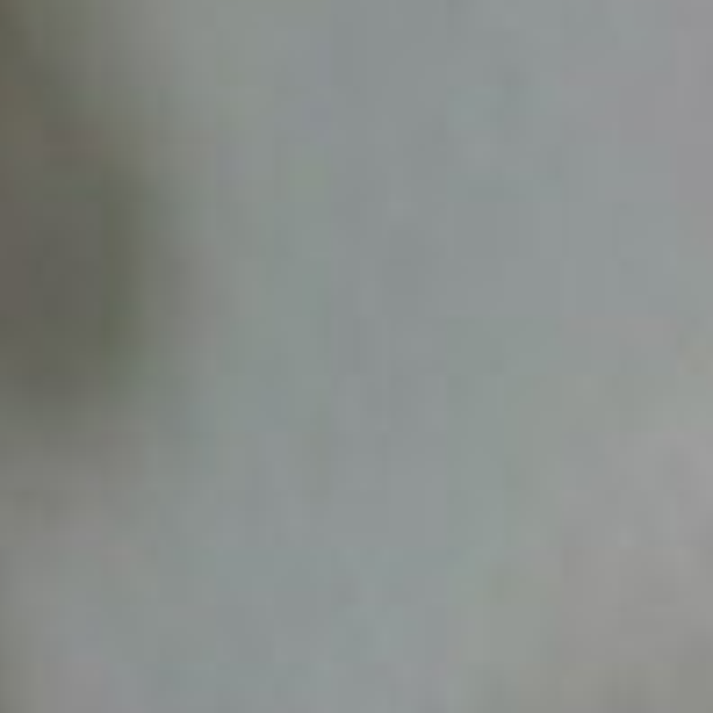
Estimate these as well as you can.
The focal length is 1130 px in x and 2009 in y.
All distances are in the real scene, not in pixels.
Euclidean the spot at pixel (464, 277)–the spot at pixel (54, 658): 60 mm
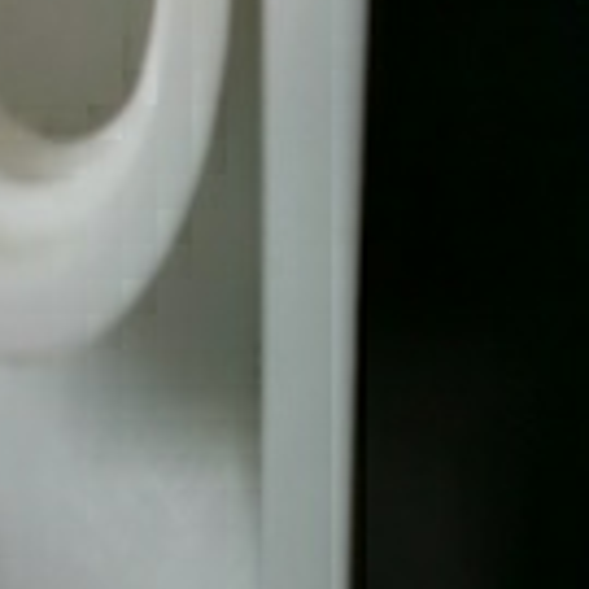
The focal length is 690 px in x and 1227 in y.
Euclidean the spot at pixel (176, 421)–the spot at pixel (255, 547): 14 mm
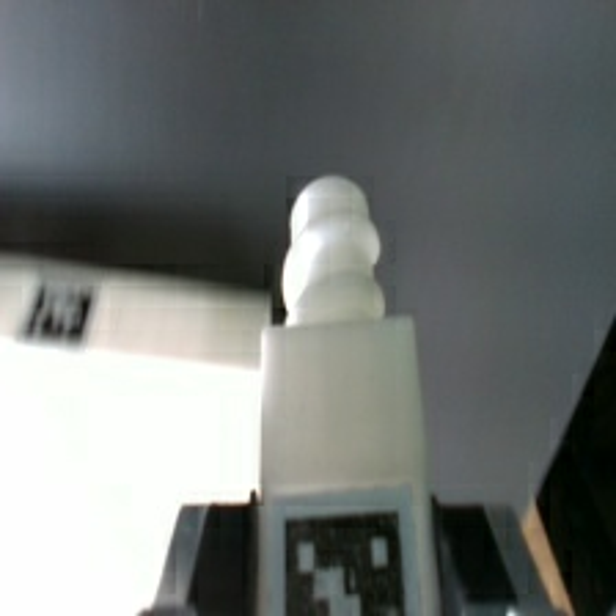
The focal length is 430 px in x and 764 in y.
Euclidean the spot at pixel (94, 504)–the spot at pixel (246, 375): 111 mm
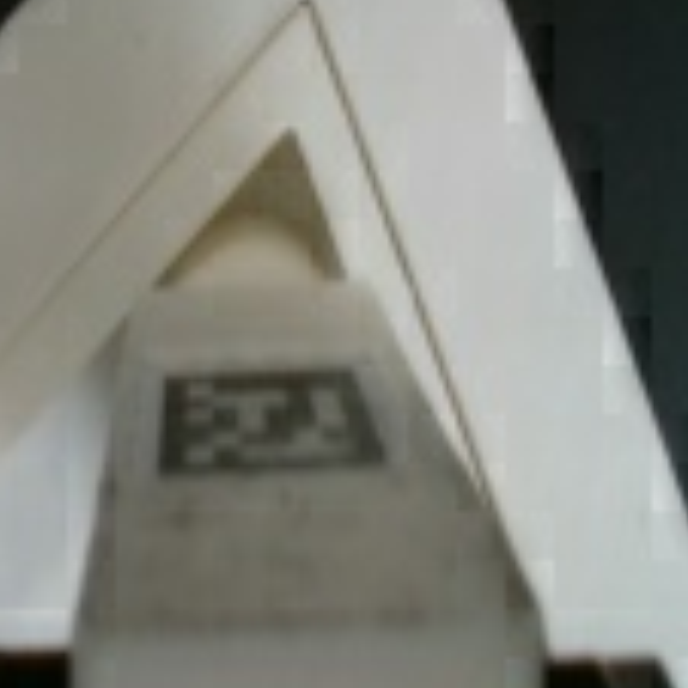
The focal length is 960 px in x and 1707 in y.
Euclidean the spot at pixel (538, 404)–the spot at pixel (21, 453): 82 mm
